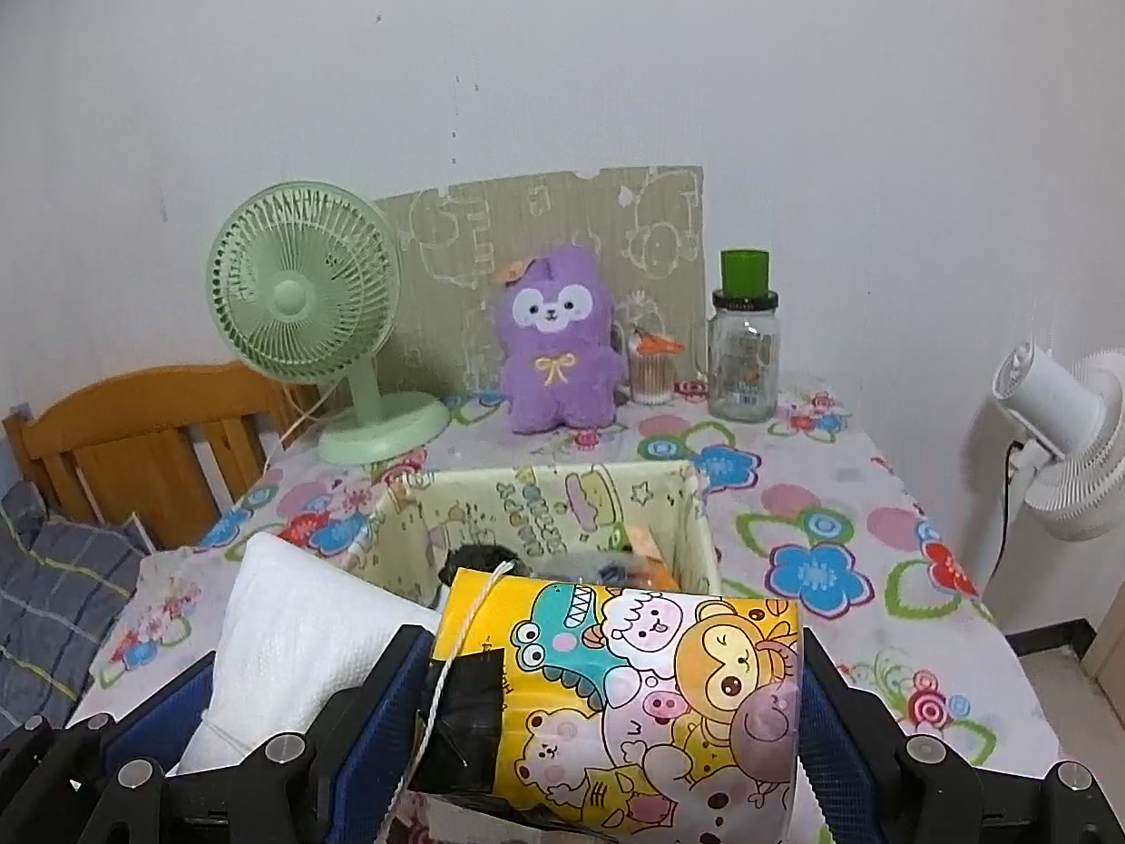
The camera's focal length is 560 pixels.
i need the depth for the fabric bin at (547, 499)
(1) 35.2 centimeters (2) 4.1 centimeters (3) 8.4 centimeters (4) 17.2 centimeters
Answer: (1)
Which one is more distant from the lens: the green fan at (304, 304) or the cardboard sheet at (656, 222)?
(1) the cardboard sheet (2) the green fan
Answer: (1)
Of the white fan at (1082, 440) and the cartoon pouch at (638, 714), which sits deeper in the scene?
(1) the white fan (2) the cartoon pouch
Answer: (1)
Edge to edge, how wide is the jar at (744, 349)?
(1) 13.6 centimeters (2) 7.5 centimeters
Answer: (2)
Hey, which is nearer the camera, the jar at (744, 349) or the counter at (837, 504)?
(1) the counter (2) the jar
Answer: (1)
